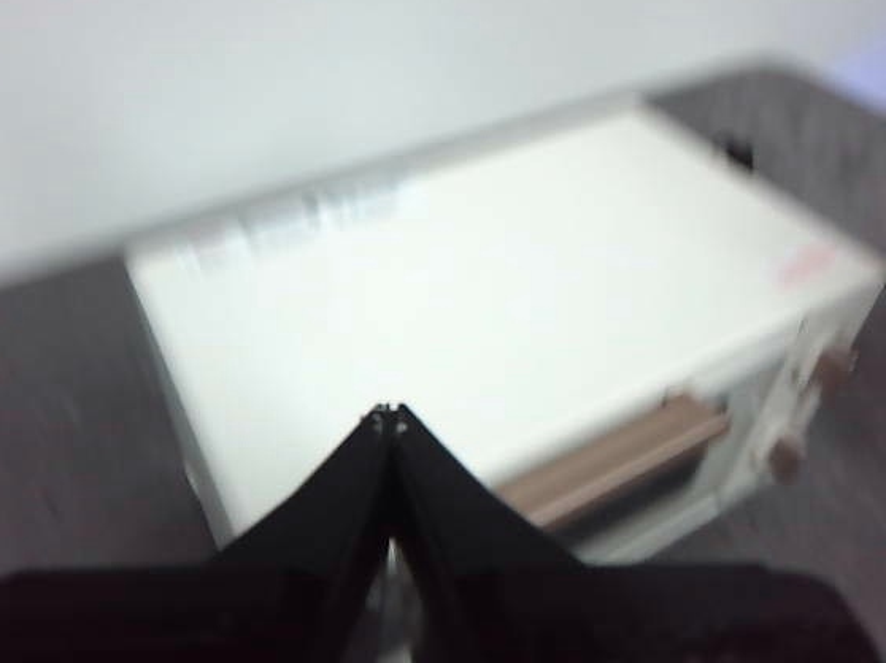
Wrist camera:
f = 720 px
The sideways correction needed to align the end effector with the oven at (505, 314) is 2.2 in to the right.
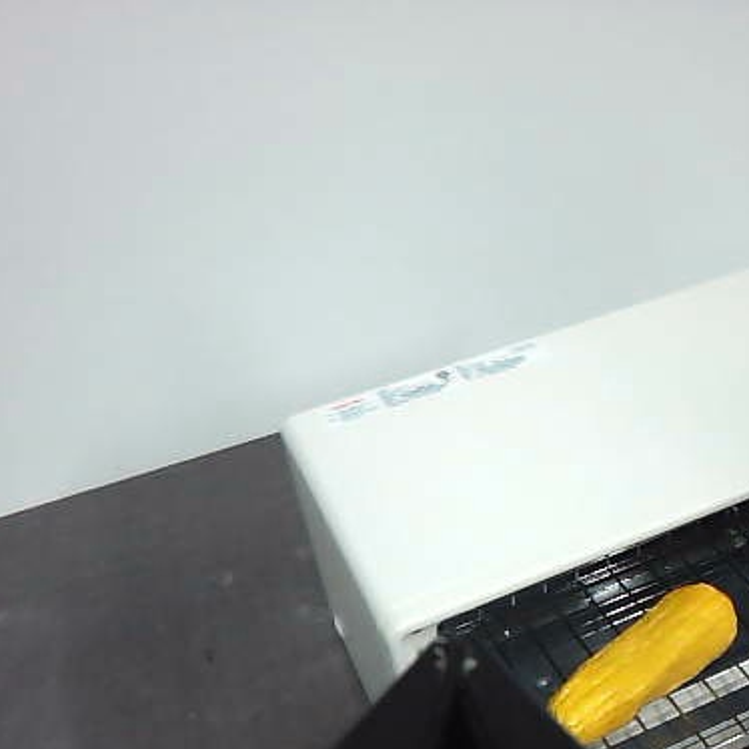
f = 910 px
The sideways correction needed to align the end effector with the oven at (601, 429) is 3.1 in to the right.
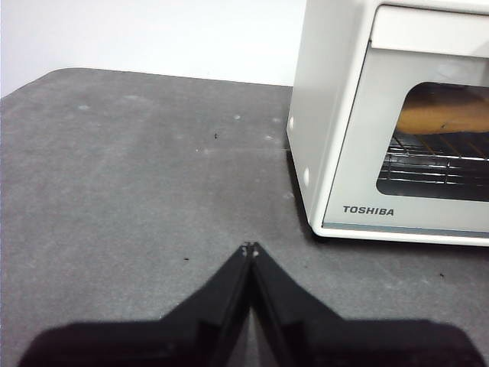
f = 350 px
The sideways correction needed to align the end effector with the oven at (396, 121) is 3.7 in to the right.
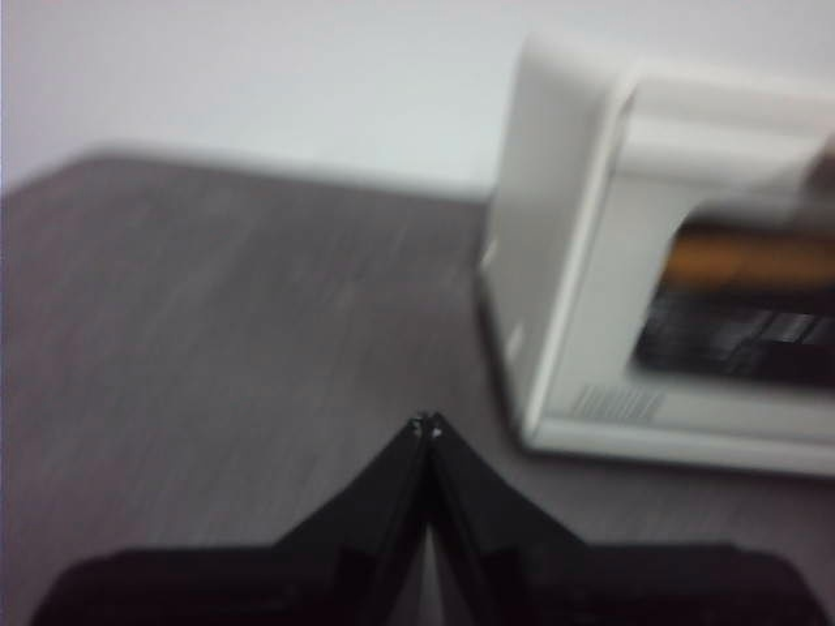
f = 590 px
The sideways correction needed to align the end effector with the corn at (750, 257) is 5.0 in to the right.
